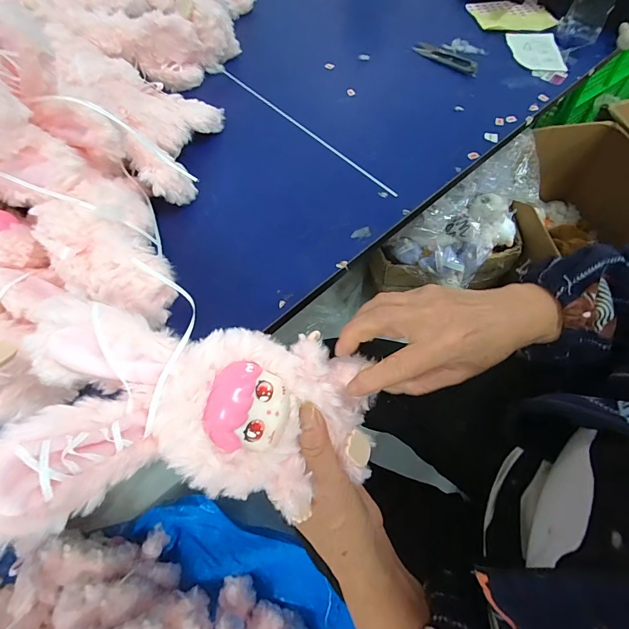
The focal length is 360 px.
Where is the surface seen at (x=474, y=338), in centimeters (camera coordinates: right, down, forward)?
(11.3, 1.6, 24.4)

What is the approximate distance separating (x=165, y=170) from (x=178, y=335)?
0.195 m

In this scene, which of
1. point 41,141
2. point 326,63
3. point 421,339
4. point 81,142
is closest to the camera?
point 421,339

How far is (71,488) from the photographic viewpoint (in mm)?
209

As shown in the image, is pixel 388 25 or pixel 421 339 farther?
pixel 388 25

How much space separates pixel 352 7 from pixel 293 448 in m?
0.670

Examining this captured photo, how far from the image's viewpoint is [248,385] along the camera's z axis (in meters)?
0.236

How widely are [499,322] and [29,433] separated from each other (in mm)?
290

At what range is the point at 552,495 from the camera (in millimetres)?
272

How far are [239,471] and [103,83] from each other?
1.381 feet

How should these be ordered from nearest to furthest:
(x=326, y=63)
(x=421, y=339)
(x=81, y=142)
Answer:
(x=421, y=339), (x=81, y=142), (x=326, y=63)

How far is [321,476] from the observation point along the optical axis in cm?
24.4

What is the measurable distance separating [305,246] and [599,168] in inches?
35.68

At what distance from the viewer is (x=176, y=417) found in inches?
8.84

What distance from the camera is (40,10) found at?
43.1 cm

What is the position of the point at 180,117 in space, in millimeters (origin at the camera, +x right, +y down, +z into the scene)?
(-149, -225, 405)

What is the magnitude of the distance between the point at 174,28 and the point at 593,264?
53.7cm

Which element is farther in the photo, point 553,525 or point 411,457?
point 411,457

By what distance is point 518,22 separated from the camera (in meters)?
0.492

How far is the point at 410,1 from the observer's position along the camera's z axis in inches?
21.48

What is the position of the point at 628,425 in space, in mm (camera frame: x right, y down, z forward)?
(185, 64, 203)

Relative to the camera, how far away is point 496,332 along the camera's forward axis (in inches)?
9.87

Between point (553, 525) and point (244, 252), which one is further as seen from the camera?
point (244, 252)
